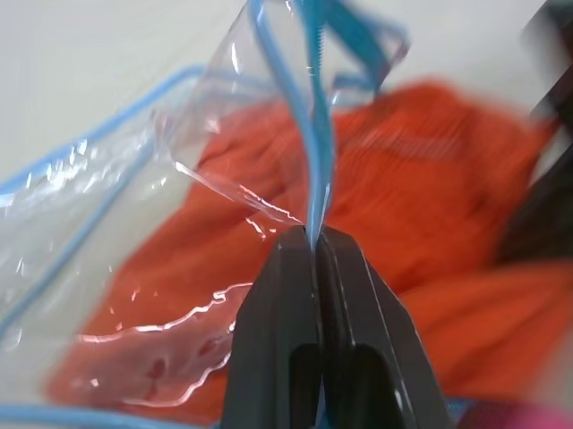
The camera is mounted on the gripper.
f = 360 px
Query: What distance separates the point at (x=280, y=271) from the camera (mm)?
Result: 67mm.
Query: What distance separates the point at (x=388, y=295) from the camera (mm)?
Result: 68mm.
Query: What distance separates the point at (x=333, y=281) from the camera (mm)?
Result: 70mm.
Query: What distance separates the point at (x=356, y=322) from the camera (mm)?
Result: 61mm.
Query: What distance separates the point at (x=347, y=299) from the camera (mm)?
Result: 65mm.
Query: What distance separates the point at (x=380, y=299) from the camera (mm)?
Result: 66mm.
